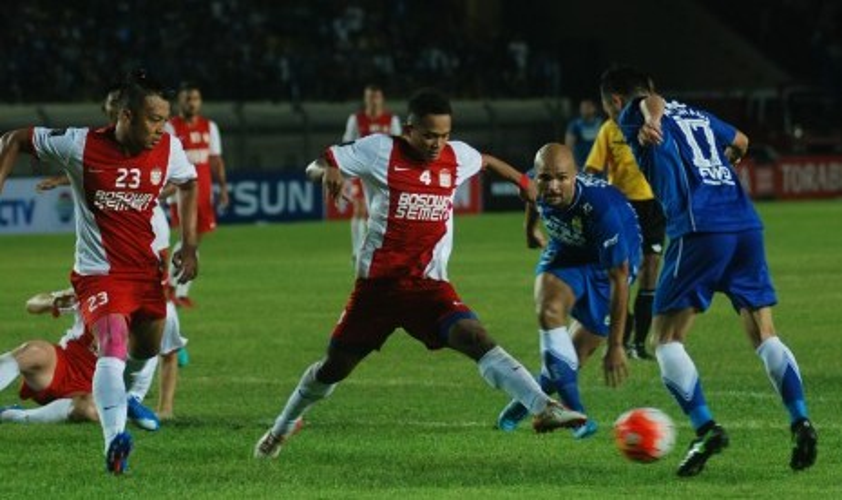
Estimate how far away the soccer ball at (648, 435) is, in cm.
1814.1
